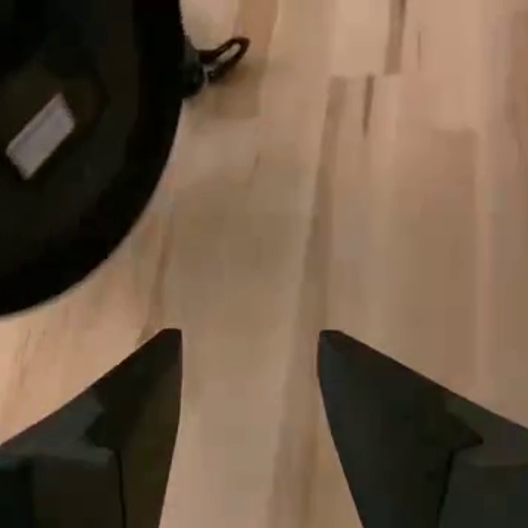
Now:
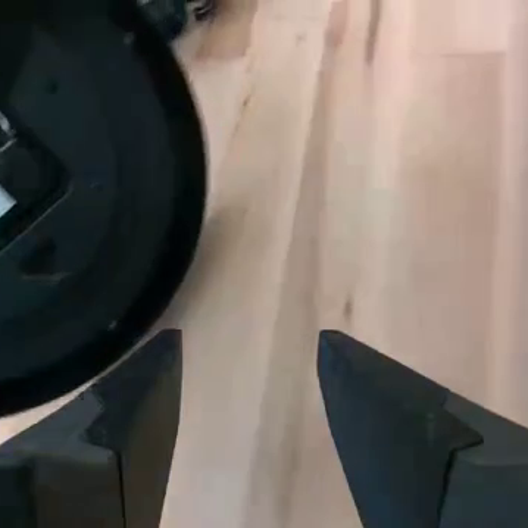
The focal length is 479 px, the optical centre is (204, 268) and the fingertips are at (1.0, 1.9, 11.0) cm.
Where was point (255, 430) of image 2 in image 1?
[277, 432]
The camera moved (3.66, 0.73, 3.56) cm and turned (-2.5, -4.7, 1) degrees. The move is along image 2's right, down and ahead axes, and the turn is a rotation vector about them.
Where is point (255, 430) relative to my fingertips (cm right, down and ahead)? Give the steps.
Match in image 1: (277, 432)
Lens distortion: small
Without the rotation = (277, 432) rotated by (2.5, 4.7, -1) degrees = (319, 410)
Disparity in x = 319 - 255 = 64 px
Pixels from centre = 319 - 204 = 115 px
Depth = (focal length · move right - pixels from centre · move ahead) / disparity = (479 · 3.66 - 115 · 3.56) / 64 = (1753.14 - 409.4) / 64 = 1343.74 / 64 = 21.0 cm
Right of the camera = (x - centre x) · depth / focal length = (255 - 204) · 21.0 / 479 = 2.2 cm
Down from the camera = (y - centre y) · depth / focal length = (430 - 268) · 21.0 / 479 = 7.1 cm
From the fingertips = (right, down, depth) - fingertips = (2.2, 7.1, 21.0) - (1.0, 1.9, 11.0) = (1.2, 5.2, 10.0) cm
Would the fingertips close on that exact spot? no
